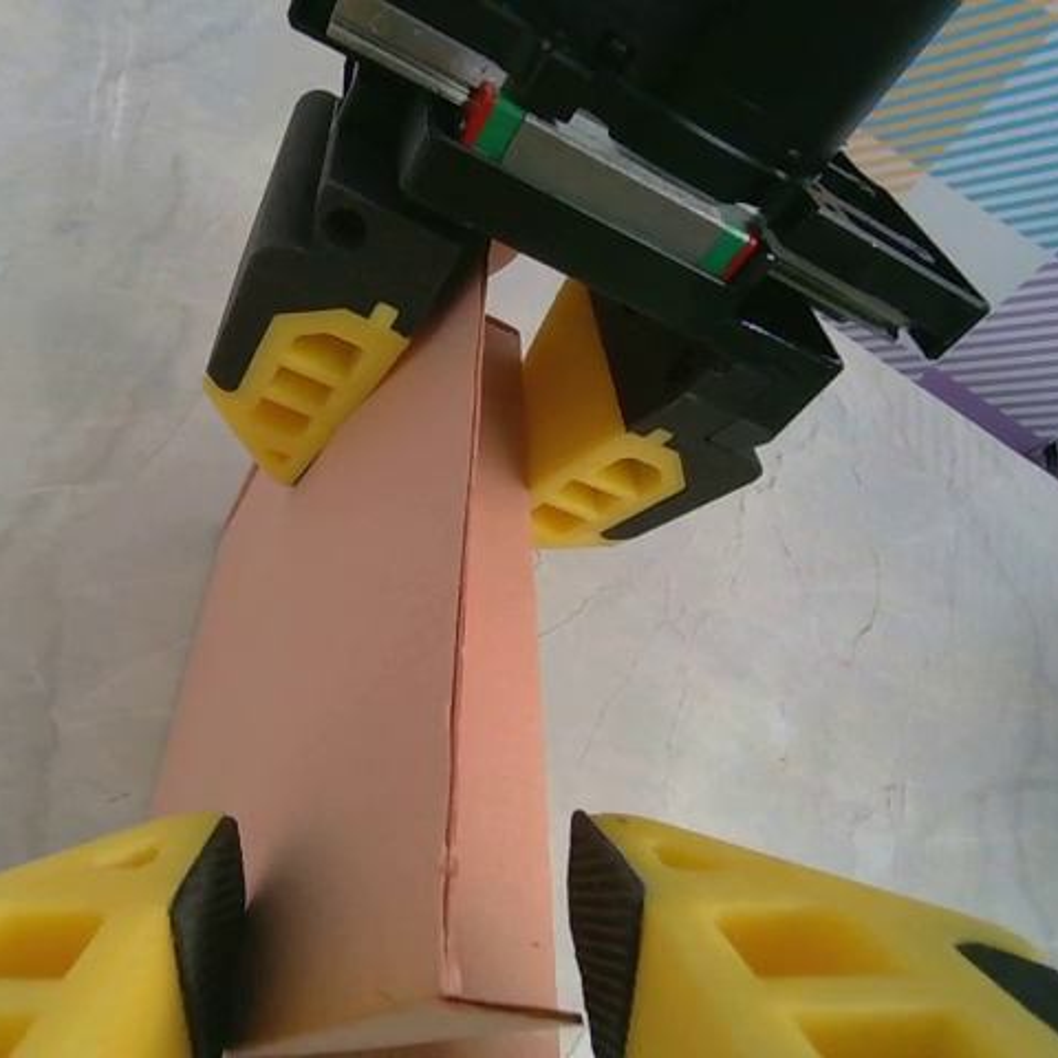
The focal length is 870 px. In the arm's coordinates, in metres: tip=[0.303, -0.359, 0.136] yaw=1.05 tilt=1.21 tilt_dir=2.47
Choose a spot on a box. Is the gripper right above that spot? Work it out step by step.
Box: pixel (369, 662)
Going straight down, the gripper lands at: (409, 859)
Gap right in the picture ≈ -0.006 m
Gap up in the picture ≈ 0.022 m
Picture right, in the arm's axes = (cos(yaw), sin(yaw)) = (cos(1.05), sin(1.05)) = (0.498, 0.867)
Picture up, in the arm's axes = (-sin(yaw), cos(yaw)) = (-0.867, 0.498)
Move = gap right × picture right + gap up × picture up = -0.006 × (0.498, 0.867) + 0.022 × (-0.867, 0.498) = (-0.022, 0.006) m
Goal = tip + move = (0.303, -0.359) + (-0.022, 0.006) = (0.281, -0.353) m
Length of the move = √((-0.022)² + 0.006²) = 0.023 m
Lined up (within 0.02 m)? 0.023 ≥ 0.02, so no
